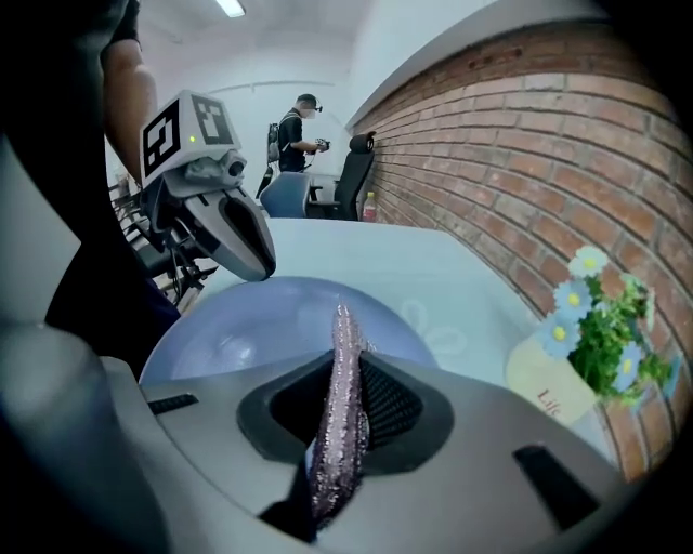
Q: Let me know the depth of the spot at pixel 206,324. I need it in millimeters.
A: 126 mm.
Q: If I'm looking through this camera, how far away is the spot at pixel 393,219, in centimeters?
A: 91.3 cm.
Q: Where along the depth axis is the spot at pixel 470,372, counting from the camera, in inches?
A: 5.6 in.
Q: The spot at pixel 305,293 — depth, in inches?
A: 7.2 in.
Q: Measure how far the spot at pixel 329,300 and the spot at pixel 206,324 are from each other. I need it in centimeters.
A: 13.1 cm.
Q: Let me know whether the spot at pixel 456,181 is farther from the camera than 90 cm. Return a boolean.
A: False
